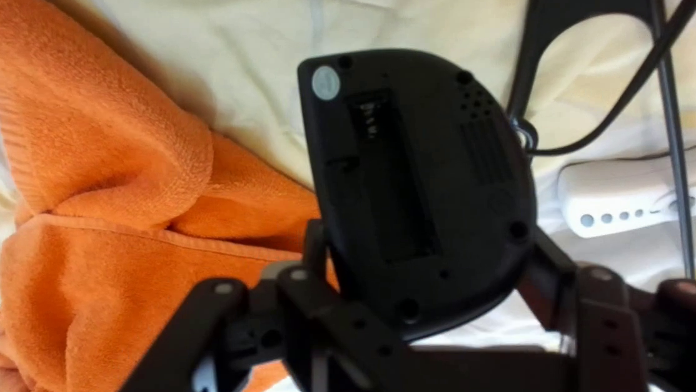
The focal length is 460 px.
### Distance from the alarm clock near [424, 200] to the spot at [582, 161]?
about 19.7 centimeters

### Are the camera and the spot at [270, 228] separated by more than 10 centimeters? Yes or no?
yes

### I need to know which is nearer the camera, the alarm clock near [424, 200] or the white remote near [630, 193].
the alarm clock

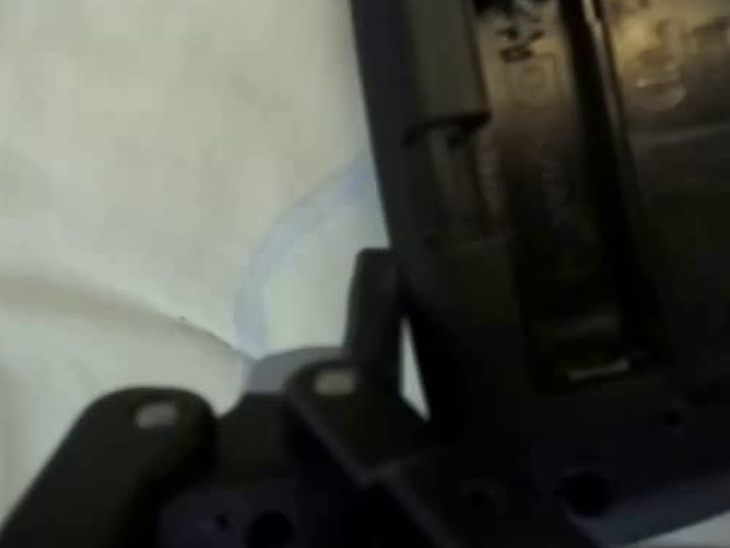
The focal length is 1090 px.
### Distance from the alarm clock near [724, 45] to the spot at [347, 57]?
about 6.7 centimeters

### Are the camera and the spot at [397, 276] separated by more than 30 centimeters? Yes or no?
no

### I need to know which is nearer the camera, the alarm clock near [724, 45] or the spot at [347, 57].
the alarm clock near [724, 45]

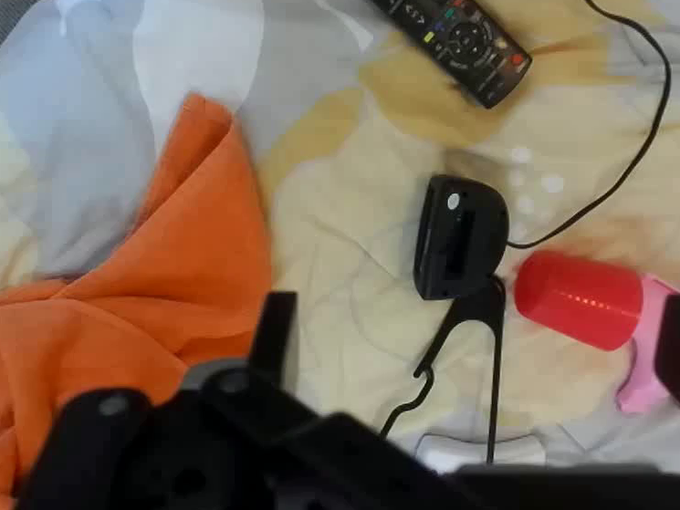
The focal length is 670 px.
### Distance from the spot at [30, 54] to the rounded black alarm clock near [462, 238]?
about 35.0 centimeters

### Are the camera and the spot at [336, 420] separated by more than 5.9 centimeters? Yes or no?
yes

### I need to know which is nearer the camera, the spot at [6, 450] or the spot at [459, 140].
the spot at [6, 450]

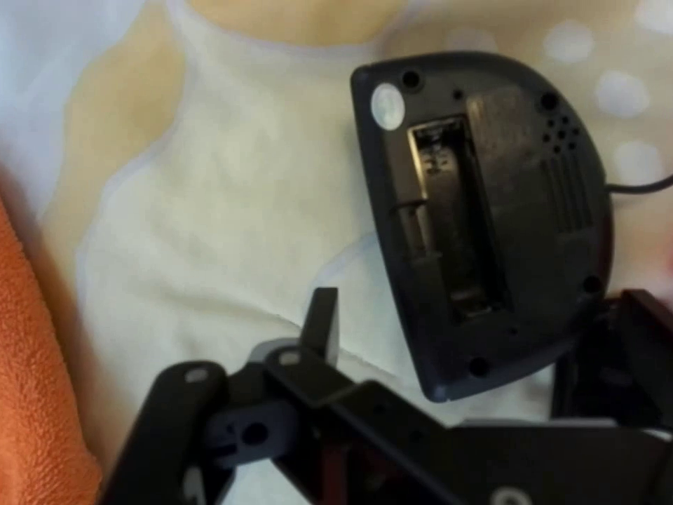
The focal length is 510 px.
### Distance from the alarm clock near [528, 231] to the spot at [293, 416]?
about 8.3 centimeters

### Are the camera and the alarm clock near [528, 231] separated by more than 25 centimeters? Yes or no?
no

### I need to know which is nearer the camera, the spot at [293, 416] or the spot at [604, 203].
the spot at [293, 416]

